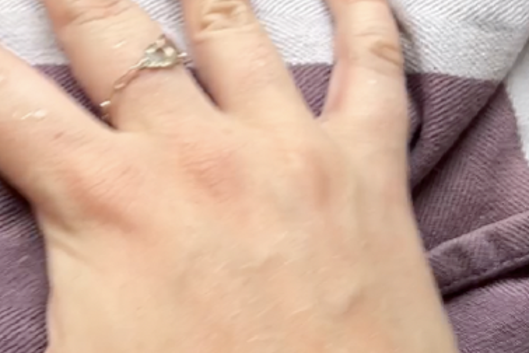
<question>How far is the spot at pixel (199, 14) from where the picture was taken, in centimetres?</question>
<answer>Close to 34.7 centimetres.</answer>
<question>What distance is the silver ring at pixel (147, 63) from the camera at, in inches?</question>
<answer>Roughly 13.2 inches.</answer>
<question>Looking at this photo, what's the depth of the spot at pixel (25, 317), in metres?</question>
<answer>Depth: 0.324 metres.</answer>
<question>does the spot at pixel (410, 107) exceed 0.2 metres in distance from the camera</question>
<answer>yep</answer>
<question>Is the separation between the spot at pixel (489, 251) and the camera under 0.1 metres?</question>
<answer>nope</answer>
